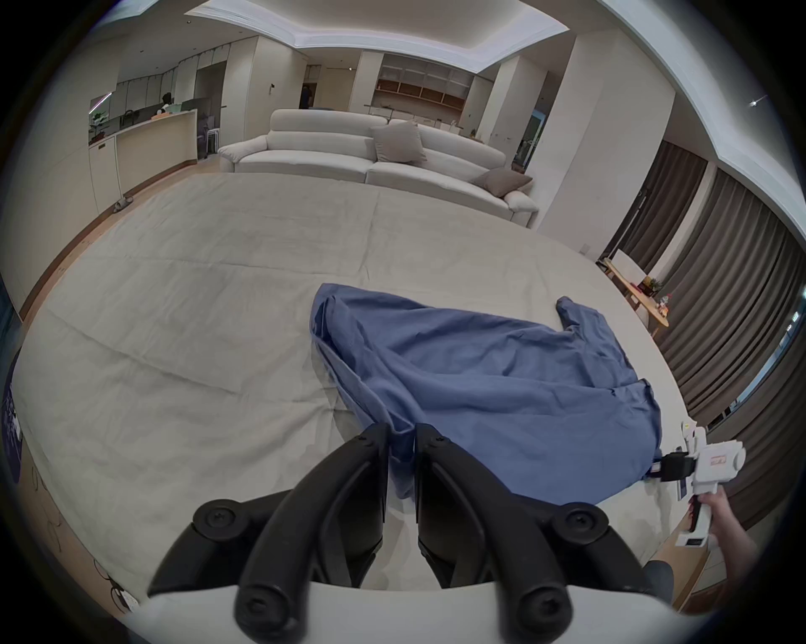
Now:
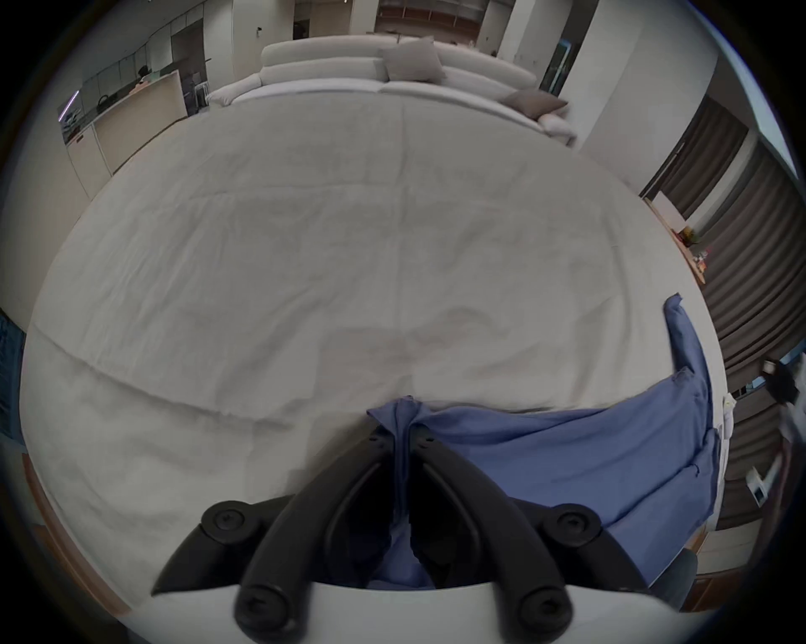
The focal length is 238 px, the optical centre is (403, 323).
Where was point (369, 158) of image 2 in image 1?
[342, 253]
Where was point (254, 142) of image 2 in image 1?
[262, 226]
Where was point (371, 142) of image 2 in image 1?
[345, 239]
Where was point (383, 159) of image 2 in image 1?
[351, 255]
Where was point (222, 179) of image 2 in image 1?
[240, 255]
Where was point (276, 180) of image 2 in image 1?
[278, 264]
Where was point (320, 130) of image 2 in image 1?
[311, 224]
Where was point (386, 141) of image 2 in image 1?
[356, 239]
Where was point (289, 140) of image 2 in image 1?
[288, 230]
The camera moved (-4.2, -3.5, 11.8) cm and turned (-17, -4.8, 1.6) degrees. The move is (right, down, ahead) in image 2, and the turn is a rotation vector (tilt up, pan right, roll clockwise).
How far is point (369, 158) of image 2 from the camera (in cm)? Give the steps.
Same point in image 1: (342, 253)
Lens distortion: too large to triangulate
Depth by eye ≈ 24.7 cm
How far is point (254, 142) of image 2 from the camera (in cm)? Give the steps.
Same point in image 1: (262, 226)
Lens distortion: too large to triangulate
Depth by eye ≈ 25.0 cm
